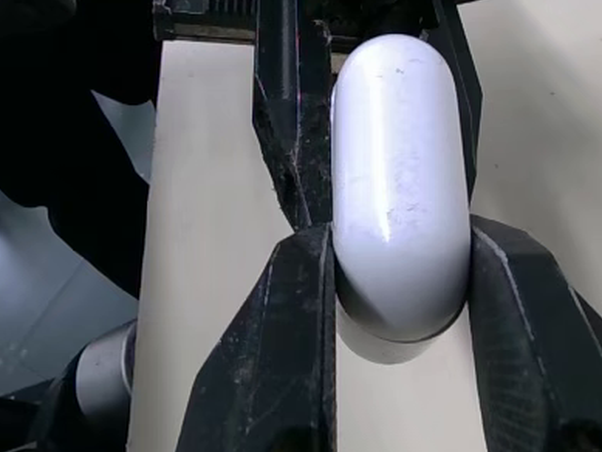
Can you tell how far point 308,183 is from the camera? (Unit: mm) 108 mm
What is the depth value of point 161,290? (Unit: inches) 10.3 in
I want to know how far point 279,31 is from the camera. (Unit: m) 0.132 m
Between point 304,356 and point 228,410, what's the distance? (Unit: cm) 1.0 cm
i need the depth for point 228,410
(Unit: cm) 6.4 cm
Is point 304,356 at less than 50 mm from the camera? No
